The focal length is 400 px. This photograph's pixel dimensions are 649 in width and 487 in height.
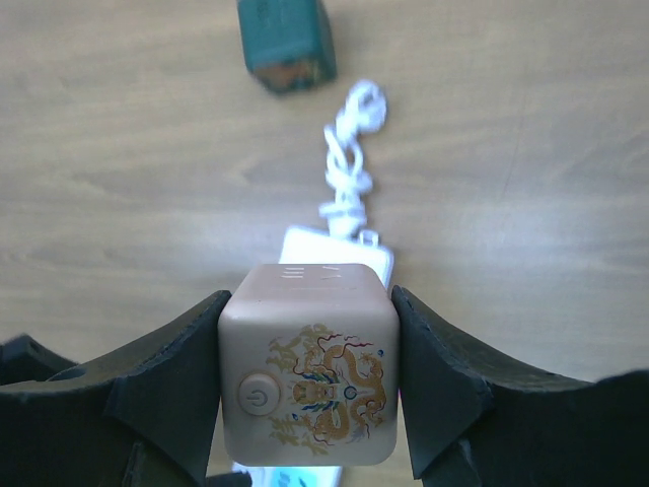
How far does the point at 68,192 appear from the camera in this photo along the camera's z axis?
0.38 meters

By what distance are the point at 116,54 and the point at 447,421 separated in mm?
424

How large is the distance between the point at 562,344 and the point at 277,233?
0.22 m

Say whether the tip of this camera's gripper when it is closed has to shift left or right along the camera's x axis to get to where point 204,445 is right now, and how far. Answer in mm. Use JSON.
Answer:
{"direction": "left", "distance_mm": 30}

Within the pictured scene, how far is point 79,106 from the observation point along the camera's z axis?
1.252ft

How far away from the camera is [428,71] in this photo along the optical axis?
0.30 m

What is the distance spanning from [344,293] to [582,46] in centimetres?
27.3

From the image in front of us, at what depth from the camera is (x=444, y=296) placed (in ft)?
0.97

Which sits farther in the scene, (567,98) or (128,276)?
(128,276)

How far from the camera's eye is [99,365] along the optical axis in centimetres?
8.3

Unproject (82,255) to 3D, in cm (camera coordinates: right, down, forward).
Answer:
(-23.2, 0.9, 37.8)

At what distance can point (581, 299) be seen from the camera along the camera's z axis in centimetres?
27.2

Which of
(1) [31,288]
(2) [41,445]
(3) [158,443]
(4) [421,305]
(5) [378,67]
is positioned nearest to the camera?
(2) [41,445]

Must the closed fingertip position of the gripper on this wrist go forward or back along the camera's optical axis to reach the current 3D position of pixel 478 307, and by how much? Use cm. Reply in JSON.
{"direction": "forward", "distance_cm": 14.0}

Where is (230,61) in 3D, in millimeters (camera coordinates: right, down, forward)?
(-82, -158, 341)

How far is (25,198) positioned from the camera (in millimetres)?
396

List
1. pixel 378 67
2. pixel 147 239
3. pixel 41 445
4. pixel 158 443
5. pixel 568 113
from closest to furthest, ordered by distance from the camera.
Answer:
pixel 41 445, pixel 158 443, pixel 568 113, pixel 378 67, pixel 147 239

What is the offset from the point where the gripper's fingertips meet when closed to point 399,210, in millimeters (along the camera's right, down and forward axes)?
(60, -46, 155)

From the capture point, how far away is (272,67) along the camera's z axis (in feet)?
0.91

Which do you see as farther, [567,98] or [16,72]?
[16,72]

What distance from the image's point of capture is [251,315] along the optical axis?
4.66 inches

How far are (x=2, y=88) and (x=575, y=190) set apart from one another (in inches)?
21.07

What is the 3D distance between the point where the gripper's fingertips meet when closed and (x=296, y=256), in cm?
14.5

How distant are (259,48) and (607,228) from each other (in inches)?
10.49

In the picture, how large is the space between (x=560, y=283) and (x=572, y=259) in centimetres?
1.9

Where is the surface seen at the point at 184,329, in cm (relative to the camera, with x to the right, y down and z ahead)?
(-3.7, 2.2, 10.4)
